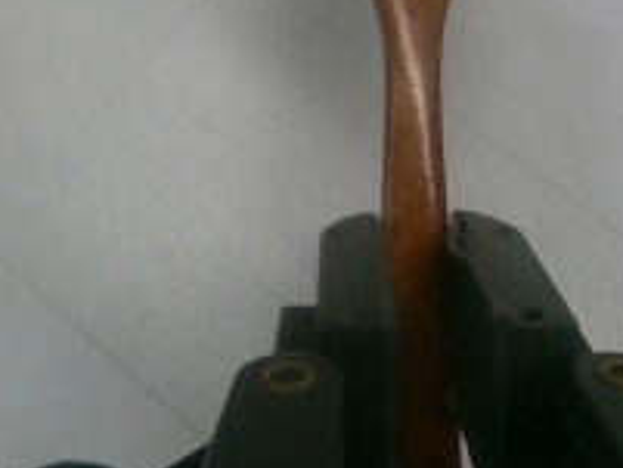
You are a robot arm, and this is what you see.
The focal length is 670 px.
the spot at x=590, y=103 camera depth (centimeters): 16
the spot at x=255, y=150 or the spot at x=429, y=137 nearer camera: spot at x=429, y=137
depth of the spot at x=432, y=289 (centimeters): 10
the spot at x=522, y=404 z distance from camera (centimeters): 7
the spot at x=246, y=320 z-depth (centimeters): 16
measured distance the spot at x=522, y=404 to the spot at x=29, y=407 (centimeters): 12
